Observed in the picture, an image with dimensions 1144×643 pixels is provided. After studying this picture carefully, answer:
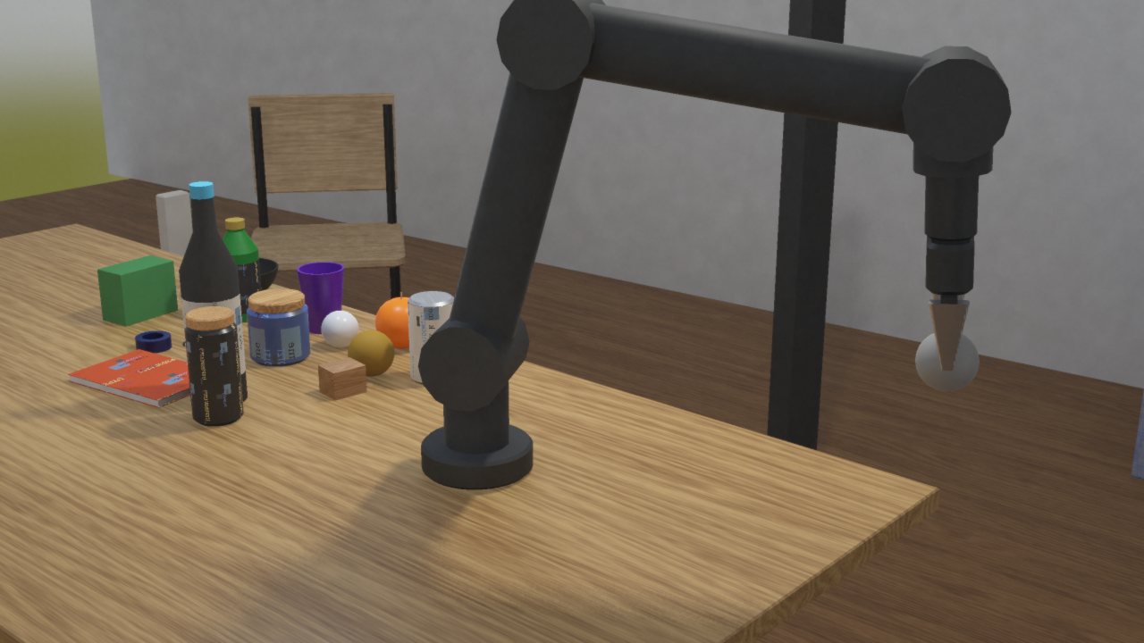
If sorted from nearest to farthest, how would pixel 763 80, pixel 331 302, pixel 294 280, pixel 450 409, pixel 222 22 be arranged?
pixel 763 80 < pixel 450 409 < pixel 331 302 < pixel 294 280 < pixel 222 22

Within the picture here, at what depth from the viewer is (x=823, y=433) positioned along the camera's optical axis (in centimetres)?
365.4

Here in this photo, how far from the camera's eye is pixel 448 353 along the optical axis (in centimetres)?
151.5

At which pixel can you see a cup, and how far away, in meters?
(321,290), 2.061 meters

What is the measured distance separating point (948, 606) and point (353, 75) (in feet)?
12.290

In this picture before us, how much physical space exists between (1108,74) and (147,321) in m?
2.883

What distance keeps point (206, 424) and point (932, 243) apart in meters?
0.947

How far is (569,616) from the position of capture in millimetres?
1285

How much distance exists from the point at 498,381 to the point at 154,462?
0.455 m

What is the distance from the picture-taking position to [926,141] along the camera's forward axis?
1318 mm

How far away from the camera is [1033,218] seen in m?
4.061

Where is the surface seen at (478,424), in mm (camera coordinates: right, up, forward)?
(-109, -121, 1555)

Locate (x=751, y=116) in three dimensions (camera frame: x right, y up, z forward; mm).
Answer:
(616, 705, 4561)

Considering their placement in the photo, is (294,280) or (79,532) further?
(294,280)

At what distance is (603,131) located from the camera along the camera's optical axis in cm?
495.1

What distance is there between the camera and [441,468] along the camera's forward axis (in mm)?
1554

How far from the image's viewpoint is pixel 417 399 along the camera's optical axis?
182.7cm

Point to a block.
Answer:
[342,379]

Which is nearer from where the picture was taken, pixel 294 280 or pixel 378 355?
pixel 378 355
